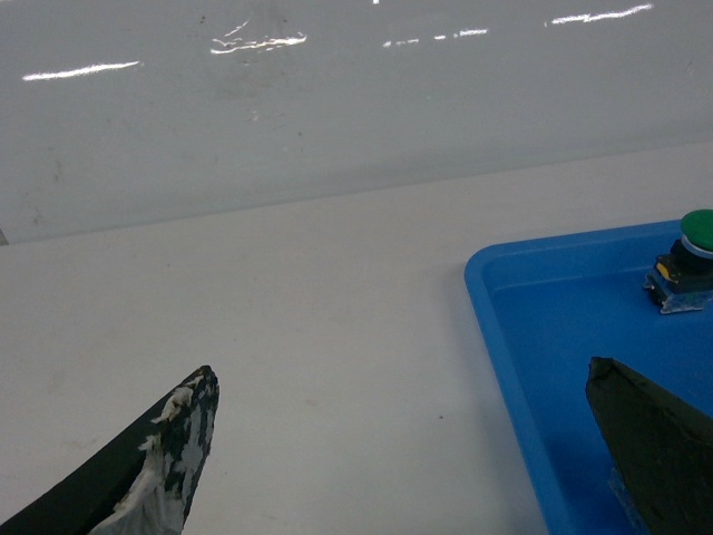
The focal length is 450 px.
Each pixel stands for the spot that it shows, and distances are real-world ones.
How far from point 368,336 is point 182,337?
15.5 centimetres

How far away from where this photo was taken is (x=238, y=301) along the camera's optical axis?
1.295 ft

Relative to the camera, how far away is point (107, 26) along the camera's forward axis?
1.337ft

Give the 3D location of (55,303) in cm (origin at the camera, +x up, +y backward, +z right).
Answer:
(-2.1, -41.6, -29.0)

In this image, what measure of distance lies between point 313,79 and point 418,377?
0.312m

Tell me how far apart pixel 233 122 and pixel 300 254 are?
0.161m

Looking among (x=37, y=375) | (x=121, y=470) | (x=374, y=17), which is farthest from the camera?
(x=374, y=17)

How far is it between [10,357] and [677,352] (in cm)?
51.7

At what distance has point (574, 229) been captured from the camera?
41.2 centimetres

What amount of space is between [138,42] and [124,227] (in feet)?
0.639

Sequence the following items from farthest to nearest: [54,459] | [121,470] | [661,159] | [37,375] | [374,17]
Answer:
[661,159] > [374,17] > [37,375] > [54,459] > [121,470]

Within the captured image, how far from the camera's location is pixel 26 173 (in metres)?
0.464

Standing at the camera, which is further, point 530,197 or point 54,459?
point 530,197

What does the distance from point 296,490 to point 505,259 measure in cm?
22.5

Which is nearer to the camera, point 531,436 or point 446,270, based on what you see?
point 531,436

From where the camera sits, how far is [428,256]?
1.334ft

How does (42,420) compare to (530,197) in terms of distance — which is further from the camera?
(530,197)

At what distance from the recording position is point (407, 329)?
35.4cm

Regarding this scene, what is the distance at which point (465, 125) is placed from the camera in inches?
19.06

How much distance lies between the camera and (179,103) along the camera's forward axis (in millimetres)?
448

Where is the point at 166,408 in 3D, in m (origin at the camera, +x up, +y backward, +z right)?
(-0.023, -0.080, -0.036)

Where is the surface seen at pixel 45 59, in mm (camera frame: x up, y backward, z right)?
(206, -416, -300)

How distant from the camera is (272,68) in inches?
17.35
